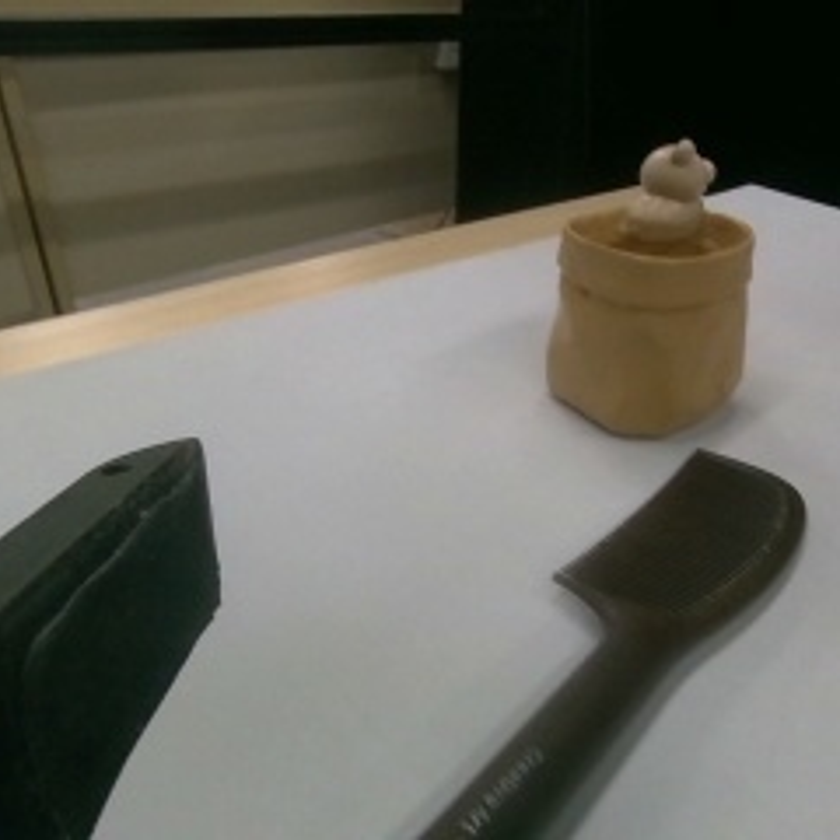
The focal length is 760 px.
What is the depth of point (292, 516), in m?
0.259
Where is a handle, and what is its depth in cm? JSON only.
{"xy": [526, 785], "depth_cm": 15.9}
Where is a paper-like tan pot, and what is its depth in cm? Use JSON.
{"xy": [652, 302], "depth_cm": 27.5}
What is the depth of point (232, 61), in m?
1.399
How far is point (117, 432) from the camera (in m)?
0.293
